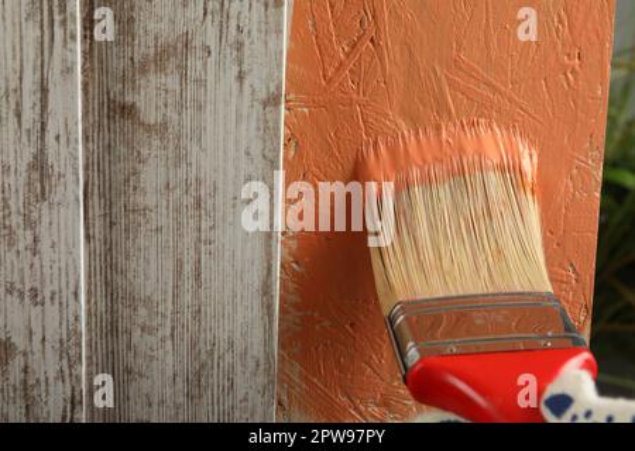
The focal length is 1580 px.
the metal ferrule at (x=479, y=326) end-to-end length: 6.9 centimetres
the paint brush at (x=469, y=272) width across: 6.6 centimetres
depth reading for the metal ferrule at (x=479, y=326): 59.7 centimetres
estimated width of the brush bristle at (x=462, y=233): 6.9 centimetres
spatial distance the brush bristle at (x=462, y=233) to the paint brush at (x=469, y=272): 1.8 centimetres
